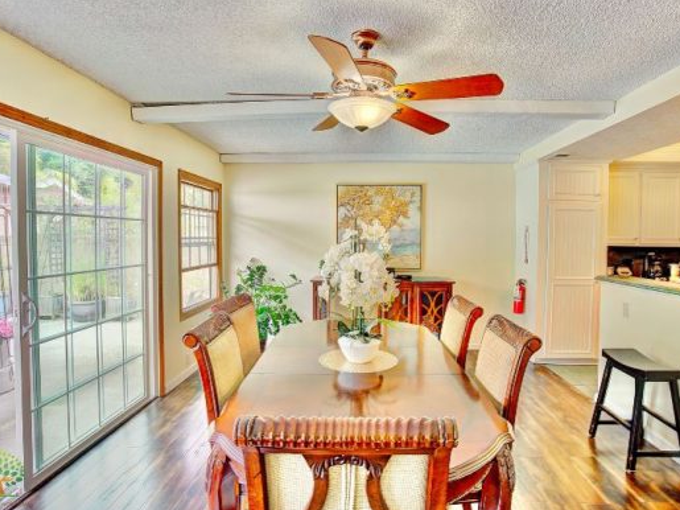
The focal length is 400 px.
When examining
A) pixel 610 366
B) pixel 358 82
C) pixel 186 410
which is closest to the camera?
pixel 358 82

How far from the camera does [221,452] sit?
1303mm

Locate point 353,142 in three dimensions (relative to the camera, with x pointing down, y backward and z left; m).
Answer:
(-1.16, -4.15, -0.14)

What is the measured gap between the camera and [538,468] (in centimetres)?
236

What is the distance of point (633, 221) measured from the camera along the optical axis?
4411mm

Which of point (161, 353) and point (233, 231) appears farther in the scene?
point (233, 231)

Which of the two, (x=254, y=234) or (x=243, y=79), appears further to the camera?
(x=254, y=234)

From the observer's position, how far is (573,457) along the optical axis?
2464mm

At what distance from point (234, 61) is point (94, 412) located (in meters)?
2.43

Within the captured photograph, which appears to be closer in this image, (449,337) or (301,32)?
(301,32)

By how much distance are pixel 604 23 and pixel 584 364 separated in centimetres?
362

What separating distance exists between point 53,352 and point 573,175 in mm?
4723

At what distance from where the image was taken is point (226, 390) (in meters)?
1.78

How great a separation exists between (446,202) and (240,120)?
265cm

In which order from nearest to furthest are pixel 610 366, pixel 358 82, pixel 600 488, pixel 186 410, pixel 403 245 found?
pixel 358 82
pixel 600 488
pixel 610 366
pixel 186 410
pixel 403 245

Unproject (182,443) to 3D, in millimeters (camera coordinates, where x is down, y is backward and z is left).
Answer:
(1237, -2685, 1030)

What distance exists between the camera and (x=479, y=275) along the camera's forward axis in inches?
191

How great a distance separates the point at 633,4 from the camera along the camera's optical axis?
167 cm

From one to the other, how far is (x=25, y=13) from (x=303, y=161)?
3.11 m

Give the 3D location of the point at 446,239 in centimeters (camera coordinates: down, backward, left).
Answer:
(-18, -484, -130)

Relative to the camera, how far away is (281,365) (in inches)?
76.1

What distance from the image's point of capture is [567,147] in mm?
3604

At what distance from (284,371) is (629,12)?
7.22ft
